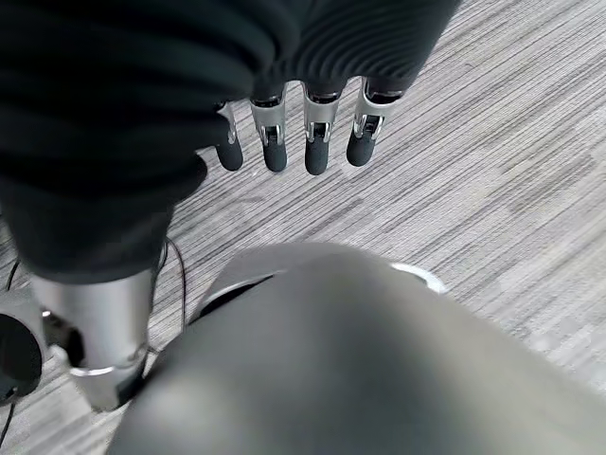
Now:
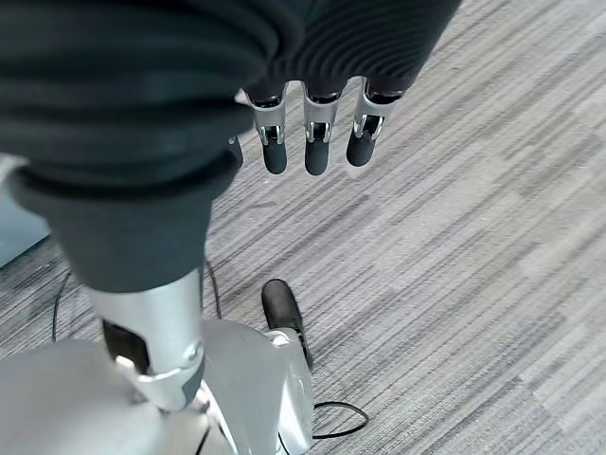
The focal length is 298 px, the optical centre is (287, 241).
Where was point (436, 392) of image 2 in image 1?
hidden
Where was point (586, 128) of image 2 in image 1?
[583, 147]
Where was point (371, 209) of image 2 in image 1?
[364, 214]
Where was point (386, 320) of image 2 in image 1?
hidden
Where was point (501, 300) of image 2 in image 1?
[476, 313]
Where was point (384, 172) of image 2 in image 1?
[382, 175]
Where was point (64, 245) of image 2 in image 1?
on the gripper
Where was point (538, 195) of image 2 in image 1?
[526, 213]
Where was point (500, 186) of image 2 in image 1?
[493, 200]
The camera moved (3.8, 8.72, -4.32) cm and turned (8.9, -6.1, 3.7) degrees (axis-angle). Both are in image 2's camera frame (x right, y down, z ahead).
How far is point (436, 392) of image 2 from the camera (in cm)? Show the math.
Same point in image 1: hidden, so can't triangulate
Estimated depth ~ 53.2 cm
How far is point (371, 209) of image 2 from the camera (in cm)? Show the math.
Same point in image 1: (364, 214)
Lens distortion: small
Without the rotation = (364, 214) rotated by (-8.9, 6.1, -3.7) degrees = (398, 254)
Disparity in y = 254 - 209 = 45 px
Pixels from centre = 254 - 241 = 13 px
Depth = (focal length * move down - pixels from centre * move ahead) / disparity = (298 * 8.72 - 13 * (-4.32)) / 45 = (2598.56 - (-56.16)) / 45 = 2654.72 / 45 = 59.0 cm
